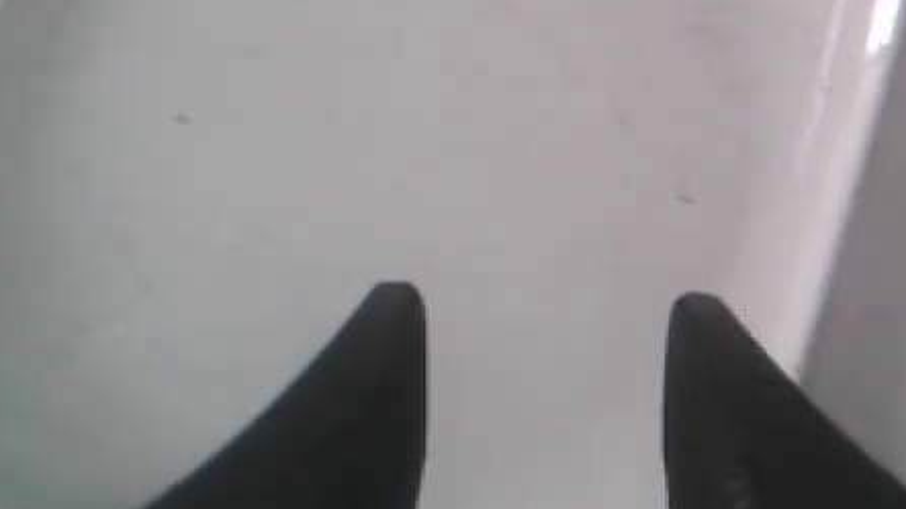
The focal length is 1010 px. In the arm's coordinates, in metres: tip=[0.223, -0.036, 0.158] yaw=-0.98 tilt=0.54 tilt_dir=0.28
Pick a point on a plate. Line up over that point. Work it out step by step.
Plate: pixel (428, 9)
Spot straight below the gripper: (449, 351)
Offset right in the picture ≈ -0.009 m
Offset up in the picture ≈ 0.095 m
Picture right, in the arm's axes = (cos(yaw), sin(yaw)) = (cos(-0.98), sin(-0.98)) = (0.557, -0.830)
Picture up, in the arm's axes = (-sin(yaw), cos(yaw)) = (0.830, 0.557)
Move = offset right × picture right + offset up × picture up = -0.009 × (0.557, -0.830) + 0.095 × (0.830, 0.557) = (0.074, 0.060) m
Target = tip + move = (0.223, -0.036) + (0.074, 0.060) = (0.297, 0.024) m
Length of the move = √(0.074² + 0.060²) = 0.095 m
Already lined up (within 0.02 m)? 0.095 ≥ 0.02, so no
